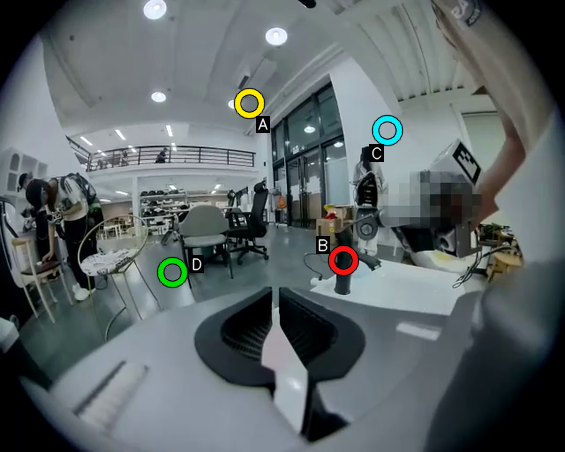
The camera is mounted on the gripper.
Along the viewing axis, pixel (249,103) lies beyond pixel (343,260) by 3.95 m.
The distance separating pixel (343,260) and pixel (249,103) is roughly 6.56 m.
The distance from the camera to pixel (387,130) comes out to 1.80 m.
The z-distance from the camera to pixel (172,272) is 1.39 m.
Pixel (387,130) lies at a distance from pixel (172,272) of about 4.17 m.
